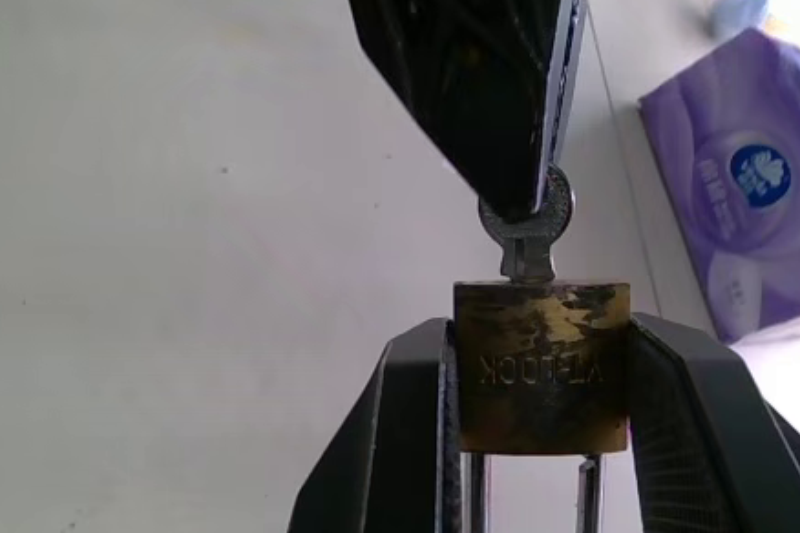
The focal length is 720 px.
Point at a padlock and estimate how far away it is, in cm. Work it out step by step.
Pixel: (539, 345)
Endpoints: (542, 283), (542, 455)
Size in pixels = 455 - 283 = 172 px
Physical size: about 2.3 cm
Depth = focal length * physical size / size in pixels = 720 * 2.3 / 172 = 9.6 cm
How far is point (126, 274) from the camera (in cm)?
16.8
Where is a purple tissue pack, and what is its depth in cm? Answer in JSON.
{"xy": [782, 177], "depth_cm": 27.6}
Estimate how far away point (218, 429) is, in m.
0.168
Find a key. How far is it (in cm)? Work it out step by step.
Pixel: (526, 240)
Endpoints: (499, 244), (571, 216)
Size in pixels = sqrt((571 - 499)^2 + (244 - 216)^2) = 77 px
Physical size: about 1.1 cm
Depth = focal length * physical size / size in pixels = 720 * 1.1 / 77 = 10.3 cm
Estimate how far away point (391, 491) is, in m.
0.065
